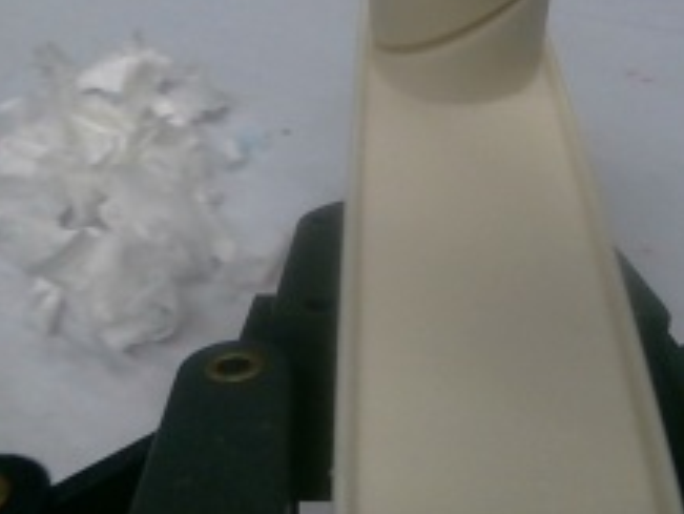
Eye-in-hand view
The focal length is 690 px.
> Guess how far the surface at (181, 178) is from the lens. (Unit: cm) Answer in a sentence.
In this image, the depth of the surface at (181, 178) is roughly 21.0 cm.
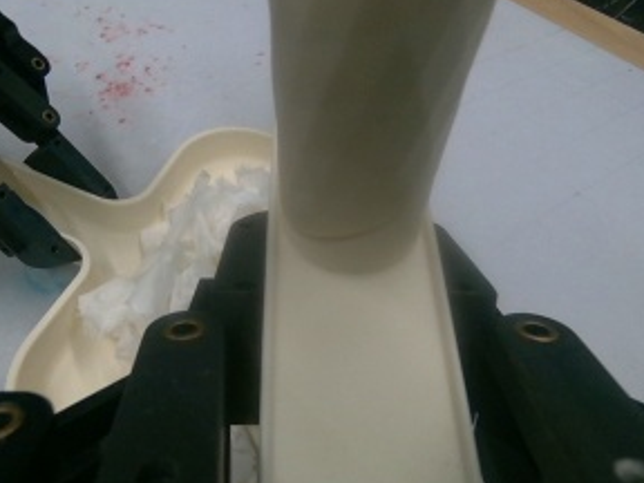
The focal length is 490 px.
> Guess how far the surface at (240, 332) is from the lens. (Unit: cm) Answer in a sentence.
In this image, the depth of the surface at (240, 332) is roughly 7.9 cm.
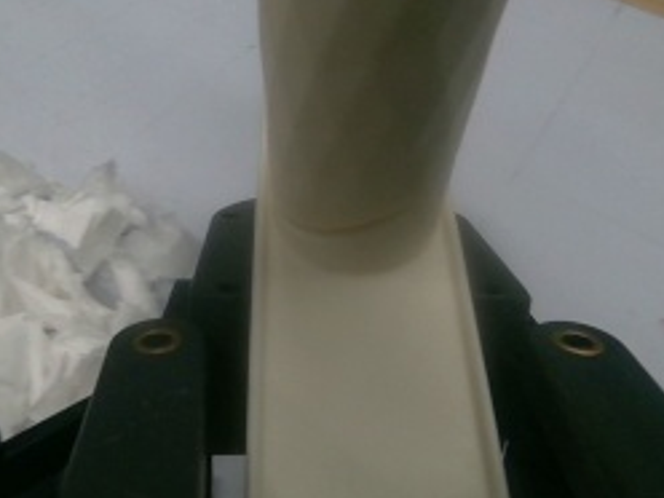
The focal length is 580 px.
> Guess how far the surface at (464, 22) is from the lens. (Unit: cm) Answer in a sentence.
In this image, the depth of the surface at (464, 22) is roughly 6.2 cm.
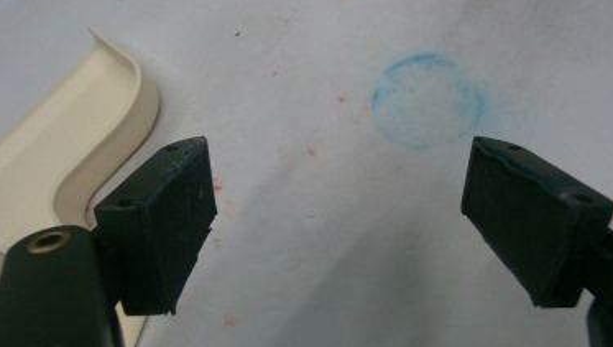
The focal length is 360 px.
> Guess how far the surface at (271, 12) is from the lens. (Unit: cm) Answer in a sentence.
In this image, the depth of the surface at (271, 12) is roughly 20.8 cm.
